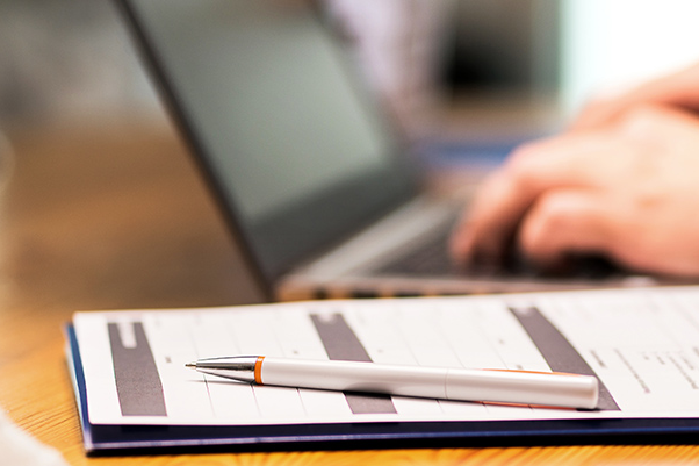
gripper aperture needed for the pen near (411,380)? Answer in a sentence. In reality, the pen near (411,380) is 0.009 m wide.
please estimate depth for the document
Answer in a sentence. The depth of the document is 0.518 m.
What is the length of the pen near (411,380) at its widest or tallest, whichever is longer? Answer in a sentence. The longest measurement of the pen near (411,380) is around 0.129 m.
